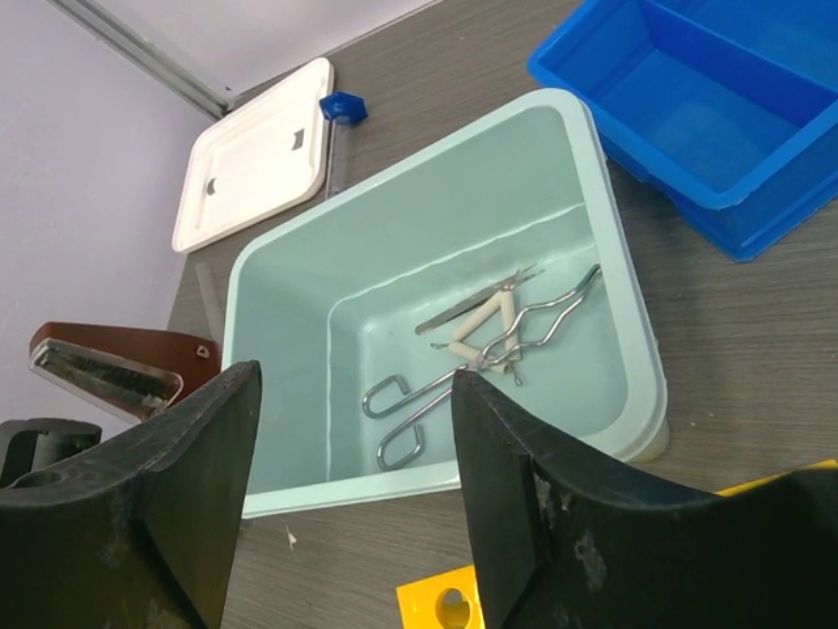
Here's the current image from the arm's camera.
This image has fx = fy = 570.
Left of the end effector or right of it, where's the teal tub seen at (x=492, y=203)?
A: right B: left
A

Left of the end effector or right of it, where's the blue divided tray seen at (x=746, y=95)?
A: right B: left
A

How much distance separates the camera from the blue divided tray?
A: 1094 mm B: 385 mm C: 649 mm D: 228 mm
B

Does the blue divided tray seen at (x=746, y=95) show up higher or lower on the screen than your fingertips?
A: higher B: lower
A

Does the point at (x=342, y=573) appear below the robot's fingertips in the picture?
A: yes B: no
A

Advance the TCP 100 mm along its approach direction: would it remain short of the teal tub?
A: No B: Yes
B

